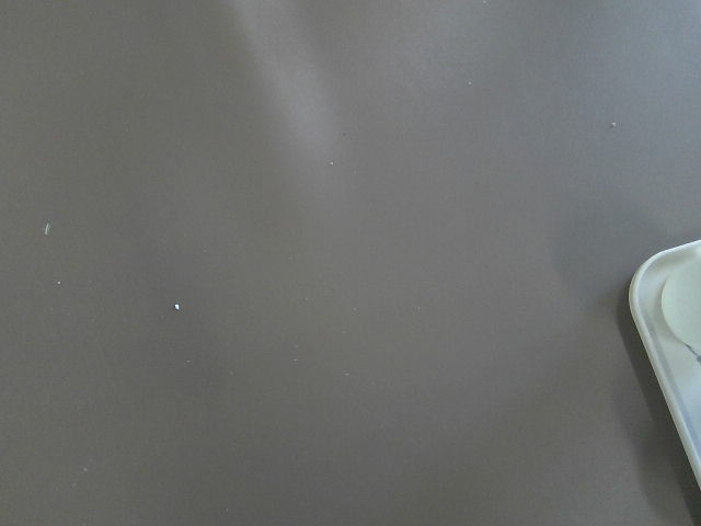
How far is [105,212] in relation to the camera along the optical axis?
0.334 metres

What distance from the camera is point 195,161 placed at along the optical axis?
1.129 feet

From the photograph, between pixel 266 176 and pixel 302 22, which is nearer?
pixel 266 176

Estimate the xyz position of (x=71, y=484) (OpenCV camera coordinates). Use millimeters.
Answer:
(-165, 129, 300)

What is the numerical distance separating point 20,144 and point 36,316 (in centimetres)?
11.8

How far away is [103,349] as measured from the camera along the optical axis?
0.316 metres

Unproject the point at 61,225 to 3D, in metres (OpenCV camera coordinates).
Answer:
(-0.188, -0.027, 0.331)

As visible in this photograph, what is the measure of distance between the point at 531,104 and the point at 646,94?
0.087m

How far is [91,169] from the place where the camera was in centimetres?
34.0

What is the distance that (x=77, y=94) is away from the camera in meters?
0.350

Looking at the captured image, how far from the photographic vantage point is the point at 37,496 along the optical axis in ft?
0.976

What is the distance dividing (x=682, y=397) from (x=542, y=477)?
0.106 metres

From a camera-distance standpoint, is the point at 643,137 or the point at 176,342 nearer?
the point at 176,342

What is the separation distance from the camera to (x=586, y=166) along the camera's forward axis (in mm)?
356

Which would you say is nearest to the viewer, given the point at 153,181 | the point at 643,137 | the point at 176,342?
the point at 176,342

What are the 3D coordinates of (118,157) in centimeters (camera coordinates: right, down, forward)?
(-15.6, -7.3, 34.2)

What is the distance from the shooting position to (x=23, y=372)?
31.2cm

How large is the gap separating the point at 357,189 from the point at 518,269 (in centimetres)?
12.0

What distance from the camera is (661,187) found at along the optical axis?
35.5cm

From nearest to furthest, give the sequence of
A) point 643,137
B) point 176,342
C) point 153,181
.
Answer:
point 176,342 < point 153,181 < point 643,137

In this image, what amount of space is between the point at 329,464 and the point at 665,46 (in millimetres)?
383

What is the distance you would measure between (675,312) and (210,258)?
11.83 inches

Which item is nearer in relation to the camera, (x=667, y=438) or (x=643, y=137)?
(x=667, y=438)
